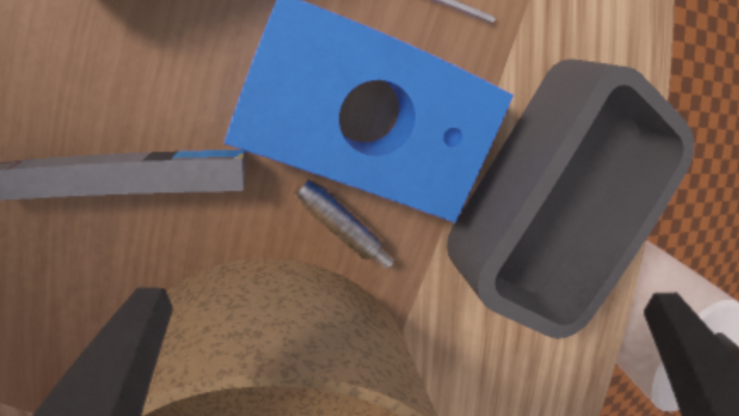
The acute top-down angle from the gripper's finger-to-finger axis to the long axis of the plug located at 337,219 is 45°.
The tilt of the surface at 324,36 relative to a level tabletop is 0°.
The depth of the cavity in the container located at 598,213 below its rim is 3 cm.
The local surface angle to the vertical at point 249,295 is 0°.
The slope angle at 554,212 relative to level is 0°.
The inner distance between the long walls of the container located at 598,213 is 5 cm.
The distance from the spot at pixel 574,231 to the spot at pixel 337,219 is 11 cm.
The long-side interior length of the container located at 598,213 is 10 cm.
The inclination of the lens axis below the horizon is 68°.
